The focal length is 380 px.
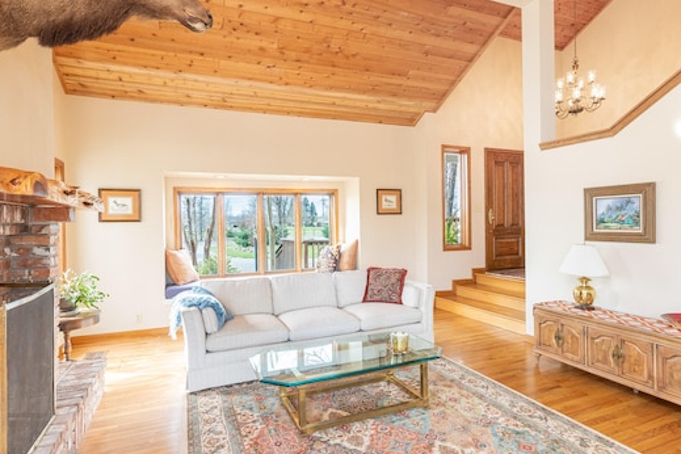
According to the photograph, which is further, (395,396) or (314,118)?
(314,118)

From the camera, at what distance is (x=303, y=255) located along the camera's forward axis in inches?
240

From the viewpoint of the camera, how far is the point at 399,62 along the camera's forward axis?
5.05m

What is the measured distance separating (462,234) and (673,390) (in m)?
3.76

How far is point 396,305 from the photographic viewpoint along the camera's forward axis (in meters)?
4.03

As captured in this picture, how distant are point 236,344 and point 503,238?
485cm

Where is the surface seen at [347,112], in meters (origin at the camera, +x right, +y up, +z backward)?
(0.09, 1.68, -5.62)

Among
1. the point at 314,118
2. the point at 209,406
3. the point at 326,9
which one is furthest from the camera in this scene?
the point at 314,118

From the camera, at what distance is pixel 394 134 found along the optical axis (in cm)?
610

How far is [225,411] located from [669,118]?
401cm

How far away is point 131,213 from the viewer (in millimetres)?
4580

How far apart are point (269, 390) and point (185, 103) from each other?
3641 mm

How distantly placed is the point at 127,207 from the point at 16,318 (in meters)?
3.31

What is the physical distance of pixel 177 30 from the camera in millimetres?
3934

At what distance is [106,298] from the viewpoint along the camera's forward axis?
4.47 metres

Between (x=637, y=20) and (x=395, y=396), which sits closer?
(x=395, y=396)

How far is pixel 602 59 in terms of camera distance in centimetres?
609

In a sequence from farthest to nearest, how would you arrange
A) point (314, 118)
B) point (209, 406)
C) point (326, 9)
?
point (314, 118) → point (326, 9) → point (209, 406)

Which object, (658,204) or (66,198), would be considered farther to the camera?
(658,204)

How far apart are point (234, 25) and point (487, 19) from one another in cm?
317

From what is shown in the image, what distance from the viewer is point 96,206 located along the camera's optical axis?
248 cm

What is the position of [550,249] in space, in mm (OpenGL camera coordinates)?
(2177, -238, -3990)

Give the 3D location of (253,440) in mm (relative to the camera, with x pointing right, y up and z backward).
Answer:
(-531, -1303, -2339)
